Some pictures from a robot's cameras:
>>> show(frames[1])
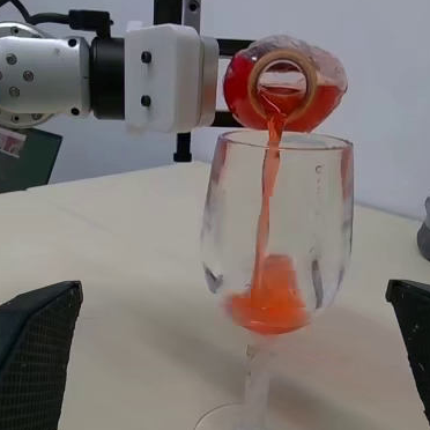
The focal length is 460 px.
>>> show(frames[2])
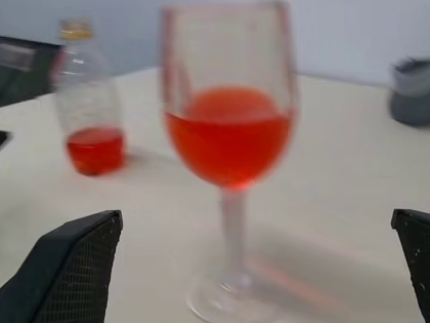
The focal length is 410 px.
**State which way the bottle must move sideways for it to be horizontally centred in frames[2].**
Right.

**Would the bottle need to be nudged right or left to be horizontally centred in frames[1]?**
Left.

